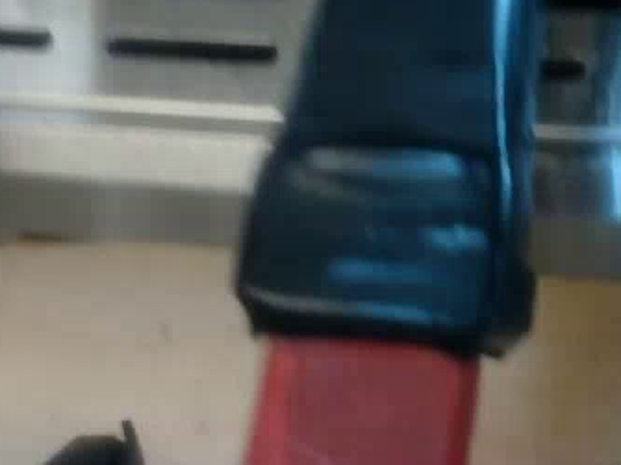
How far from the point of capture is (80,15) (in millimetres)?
246

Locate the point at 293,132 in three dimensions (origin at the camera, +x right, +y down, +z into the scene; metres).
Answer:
(-0.002, -0.010, 0.117)

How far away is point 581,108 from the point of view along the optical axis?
8.28 inches

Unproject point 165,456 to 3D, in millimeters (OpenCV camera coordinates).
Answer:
(-34, 53, 270)

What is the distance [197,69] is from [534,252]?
0.256 ft

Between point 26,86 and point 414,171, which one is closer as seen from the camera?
point 414,171

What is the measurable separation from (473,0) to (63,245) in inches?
7.68

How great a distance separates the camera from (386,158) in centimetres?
11.3

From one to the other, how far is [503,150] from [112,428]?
186 millimetres

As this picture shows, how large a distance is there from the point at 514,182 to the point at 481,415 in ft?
0.492

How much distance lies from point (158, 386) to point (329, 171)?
0.566 ft

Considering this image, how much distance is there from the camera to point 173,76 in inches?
9.28

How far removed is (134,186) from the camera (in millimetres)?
235

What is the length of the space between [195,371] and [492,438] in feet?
0.242

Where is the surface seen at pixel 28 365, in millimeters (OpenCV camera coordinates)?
(-69, 33, 287)

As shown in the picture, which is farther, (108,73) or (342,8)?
(108,73)

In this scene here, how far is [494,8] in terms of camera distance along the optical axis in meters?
0.118

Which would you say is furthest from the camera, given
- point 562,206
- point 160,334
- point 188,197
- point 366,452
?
point 160,334

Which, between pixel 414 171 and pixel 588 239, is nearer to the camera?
pixel 414 171

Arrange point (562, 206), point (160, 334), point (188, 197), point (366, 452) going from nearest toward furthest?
1. point (366, 452)
2. point (562, 206)
3. point (188, 197)
4. point (160, 334)

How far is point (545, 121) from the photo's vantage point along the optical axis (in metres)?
0.211

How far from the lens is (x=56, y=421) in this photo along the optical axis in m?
0.281

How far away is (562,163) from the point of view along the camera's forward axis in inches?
8.20
